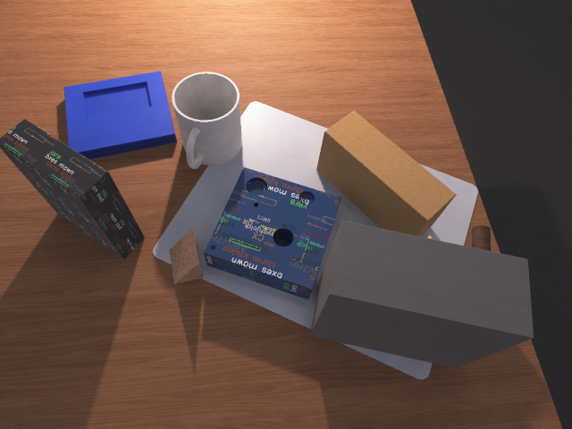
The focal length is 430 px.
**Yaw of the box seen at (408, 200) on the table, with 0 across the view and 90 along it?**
48 deg

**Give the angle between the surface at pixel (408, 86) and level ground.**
0 deg

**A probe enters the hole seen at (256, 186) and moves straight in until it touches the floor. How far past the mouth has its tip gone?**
0.8 centimeters

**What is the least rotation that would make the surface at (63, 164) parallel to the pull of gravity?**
90 deg

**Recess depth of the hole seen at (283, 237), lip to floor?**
2.7 centimeters

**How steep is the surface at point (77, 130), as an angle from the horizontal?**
0 deg

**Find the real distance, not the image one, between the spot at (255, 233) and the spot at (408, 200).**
19.5 centimeters

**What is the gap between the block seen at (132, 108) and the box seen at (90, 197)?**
5.6 centimeters

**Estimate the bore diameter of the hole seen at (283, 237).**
2.6 centimeters

